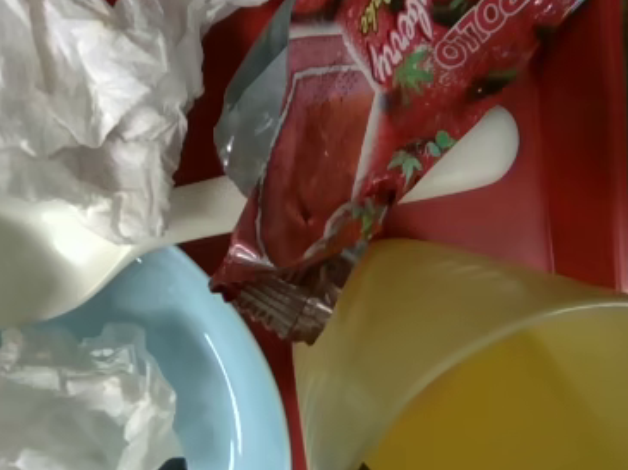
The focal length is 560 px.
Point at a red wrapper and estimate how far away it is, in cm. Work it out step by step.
Location: (412, 47)
Edges: (289, 37), (438, 158)
Apparent size = sqrt((438 - 289)^2 + (158 - 37)^2) = 192 px
True size: about 4.4 cm
Distance from the camera = focal length * true size / apparent size = 560 * 4.4 / 192 = 12.8 cm
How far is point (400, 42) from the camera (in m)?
0.136
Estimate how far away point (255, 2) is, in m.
0.128
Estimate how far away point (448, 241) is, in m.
0.164
